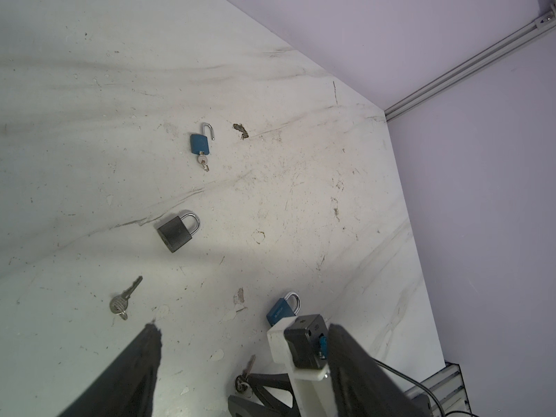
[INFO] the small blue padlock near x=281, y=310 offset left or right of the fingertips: 2.0 inches right
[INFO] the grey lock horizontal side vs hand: left
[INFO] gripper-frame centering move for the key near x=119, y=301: 5.0 inches left, 4.0 inches down
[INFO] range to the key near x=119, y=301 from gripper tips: 7.8 inches
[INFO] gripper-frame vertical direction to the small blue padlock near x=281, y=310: down
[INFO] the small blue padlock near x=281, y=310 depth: 13.0 inches
